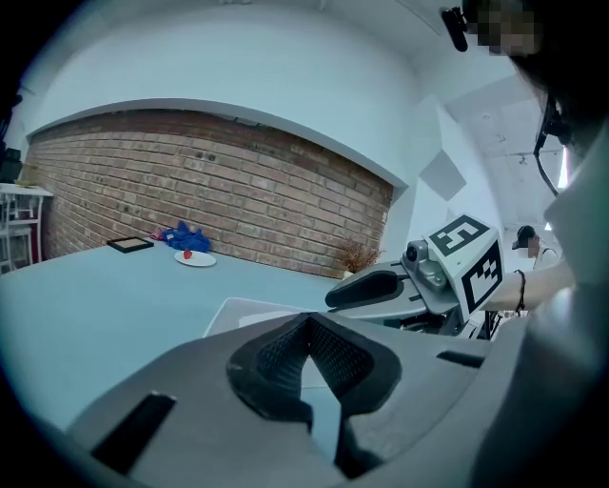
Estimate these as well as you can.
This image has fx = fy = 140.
<question>What's the z-distance of the spot at [330, 298] from the camera (cm)?</question>
<answer>18.6 cm</answer>
<question>Depth ordering question: the spot at [301, 294] in front of the spot at [269, 298] relative to the camera?</question>
<answer>no</answer>
<question>Estimate the camera's range to the spot at [361, 227]. Answer in cm.</question>
<answer>82.5 cm</answer>
<question>Given the spot at [177, 274] and the spot at [185, 182], return the one closer to the camera.</question>
<answer>the spot at [177, 274]</answer>
<question>How much distance separates the camera from the spot at [186, 260] (cm)?</question>
<answer>41.5 cm</answer>
